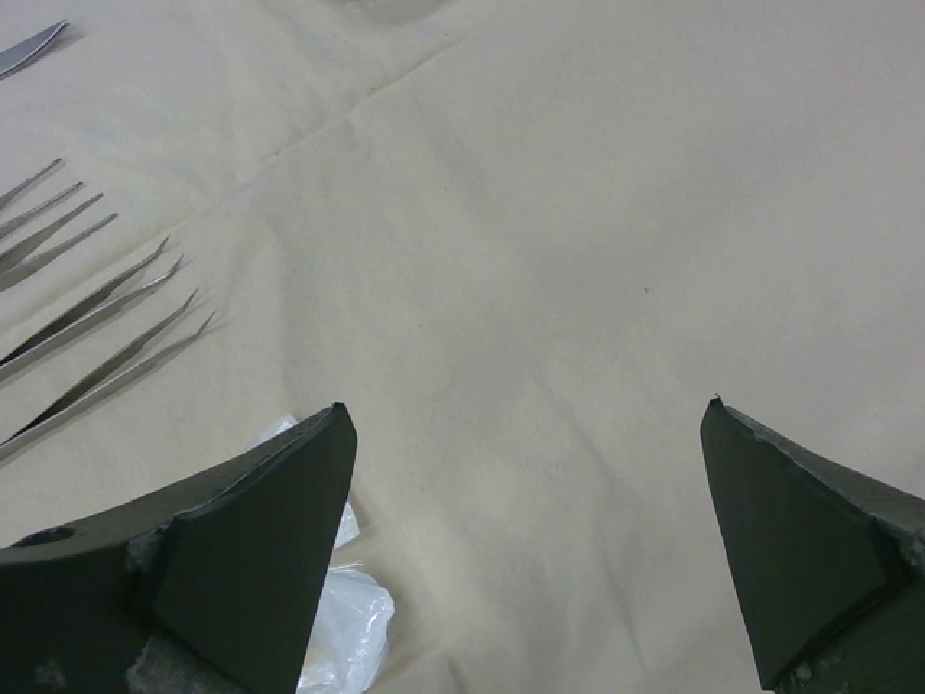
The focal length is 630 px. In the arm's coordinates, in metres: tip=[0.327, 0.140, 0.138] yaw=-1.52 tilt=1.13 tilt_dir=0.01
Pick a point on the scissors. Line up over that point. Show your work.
Scissors: at (2, 64)
Going straight down, the gripper lands at: (503, 457)
Offset right in the picture ~ -0.242 m
Offset up in the picture ~ 0.184 m
Picture right, in the arm's axes = (cos(yaw), sin(yaw)) = (cos(-1.52), sin(-1.52)) = (0.051, -0.999)
Picture up, in the arm's axes = (-sin(yaw), cos(yaw)) = (0.999, 0.051)
Move = offset right * picture right + offset up * picture up = -0.242 * (0.051, -0.999) + 0.184 * (0.999, 0.051) = (0.171, 0.251) m
Goal = tip + move = (0.327, 0.140) + (0.171, 0.251) = (0.498, 0.391) m
Length of the move = sqrt(0.171**2 + 0.251**2) = 0.304 m
Lined up already (within 0.02 m)? 0.304 >= 0.02, so no
